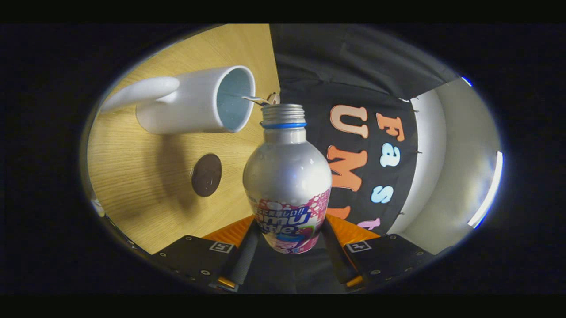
distance the round dark brown coaster at pixel (206, 175) and point (263, 222)
around 189 mm
Tell me how far it is between point (297, 92) and the silver bottle at pixel (288, 172).
around 844 mm
Quick one: how much further out is point (190, 229) than point (272, 179)?
around 99 mm
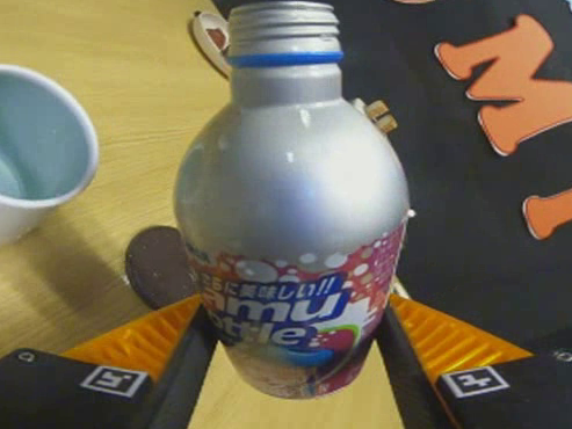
distance the bottle at pixel (290, 200) and point (543, 380)
around 85 mm
Tell me how far it is between point (302, 56) and point (492, 114).
around 748 mm
Quick one: how much further out is the dark coaster at pixel (157, 263) than point (385, 180)?
around 189 mm
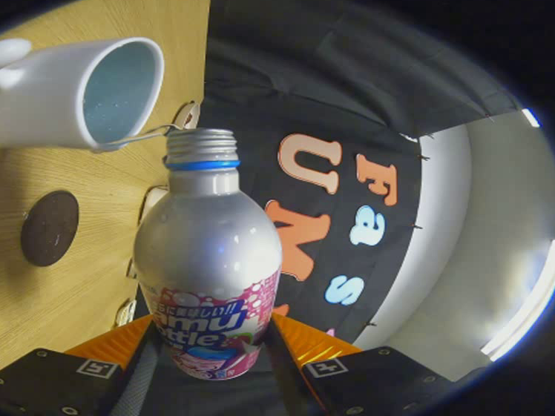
distance the dark round coaster at pixel (49, 228) and the silver bottle at pixel (206, 250)
around 208 mm
Tell me how far it is between point (153, 144) and point (350, 202).
around 737 mm
Quick one: how much further out is point (350, 202) than the dark round coaster at pixel (49, 228)?
around 771 mm
